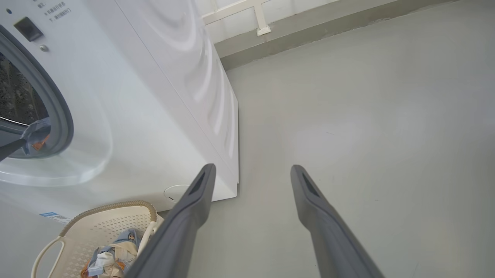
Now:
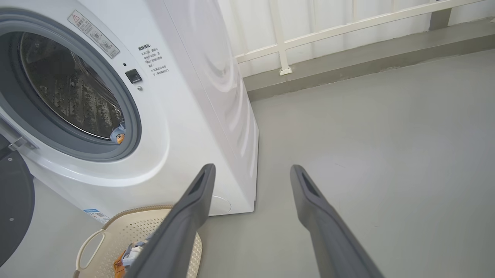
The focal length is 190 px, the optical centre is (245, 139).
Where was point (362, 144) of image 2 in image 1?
[354, 107]
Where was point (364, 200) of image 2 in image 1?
[361, 171]
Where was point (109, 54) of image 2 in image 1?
out of view
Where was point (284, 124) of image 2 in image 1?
[266, 93]
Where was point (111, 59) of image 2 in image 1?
out of view
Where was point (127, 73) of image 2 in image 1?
[17, 25]
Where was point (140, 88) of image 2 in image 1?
[44, 49]
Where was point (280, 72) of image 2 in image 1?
[258, 32]
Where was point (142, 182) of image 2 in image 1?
[93, 178]
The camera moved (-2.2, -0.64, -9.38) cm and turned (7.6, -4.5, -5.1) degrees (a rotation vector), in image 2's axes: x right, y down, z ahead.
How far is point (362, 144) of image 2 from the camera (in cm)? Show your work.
Same point in image 1: (354, 107)
Lens distortion: small
Corrected for the turn = (354, 107) rotated by (-7.6, 4.5, 5.1) degrees = (375, 142)
Shift in x = 375 - 362 = 13 px
Pixels from centre = 375 - 245 = 130 px
Depth = (focal length · move right - pixels from centre · move ahead) / shift = (190 · (-2.2) - 130 · (-9.38)) / 13 = (-418 - (-1219.4)) / 13 = 801.4 / 13 = 61.6 cm
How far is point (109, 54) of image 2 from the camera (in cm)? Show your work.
Same point in image 1: out of view, so can't triangulate
Depth ≈ 29.5 cm
